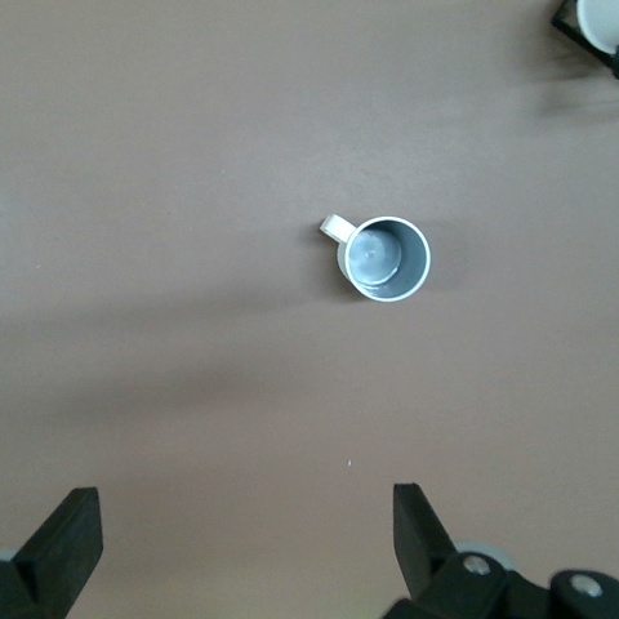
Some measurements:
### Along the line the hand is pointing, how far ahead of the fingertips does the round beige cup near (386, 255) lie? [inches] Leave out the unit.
16.3

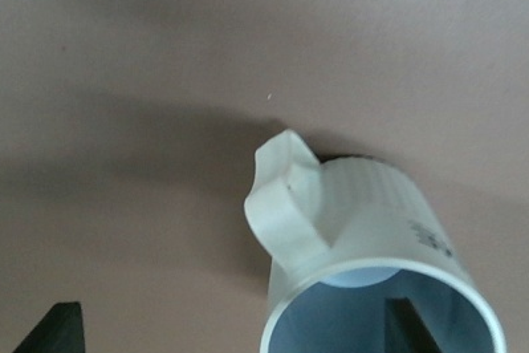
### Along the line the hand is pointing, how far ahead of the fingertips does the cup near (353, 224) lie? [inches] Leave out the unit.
1.0

